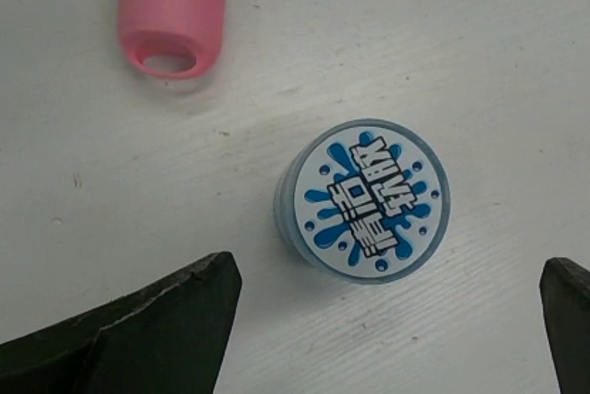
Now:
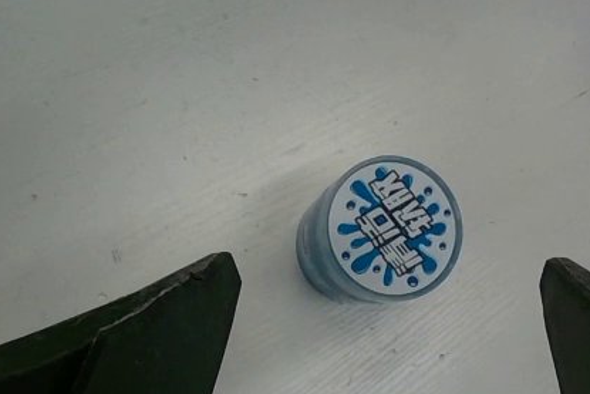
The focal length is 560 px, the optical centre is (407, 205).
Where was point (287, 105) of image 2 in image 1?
[288, 41]
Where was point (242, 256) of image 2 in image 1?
[215, 201]
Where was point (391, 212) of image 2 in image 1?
[370, 184]
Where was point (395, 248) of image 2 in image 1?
[368, 225]
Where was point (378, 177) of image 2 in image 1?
[362, 142]
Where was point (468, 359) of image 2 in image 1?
[443, 345]
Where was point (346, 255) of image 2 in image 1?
[310, 225]
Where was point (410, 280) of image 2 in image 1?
[378, 264]
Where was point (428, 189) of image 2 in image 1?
[417, 164]
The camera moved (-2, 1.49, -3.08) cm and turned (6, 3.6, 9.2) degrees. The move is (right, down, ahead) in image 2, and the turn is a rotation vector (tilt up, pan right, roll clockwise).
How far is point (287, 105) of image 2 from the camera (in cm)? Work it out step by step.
In image 1: (288, 41)
Lens distortion: small
Without the rotation = (288, 41) rotated by (-6, -3.6, -9.2) degrees = (234, 124)
Shift in x = 234 - 287 = -53 px
Pixels from centre = 234 - 407 = -173 px
Depth = (focal length × move right - pixels from centre × move ahead) / shift = (560 × (-2) - (-173) × (-3.08)) / (-53) = (-1120 - 532.84) / (-53) = -1652.84 / (-53) = 31.2 cm
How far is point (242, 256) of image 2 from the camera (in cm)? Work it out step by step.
In image 1: (215, 201)
Lens distortion: small
Without the rotation = (215, 201) rotated by (-6, -3.6, -9.2) degrees = (180, 295)
Shift in x = 180 - 242 = -62 px
Pixels from centre = 180 - 407 = -227 px
Depth = (focal length × move right - pixels from centre × move ahead) / shift = (560 × (-2) - (-227) × (-3.08)) / (-62) = (-1120 - 699.16) / (-62) = -1819.16 / (-62) = 29.3 cm
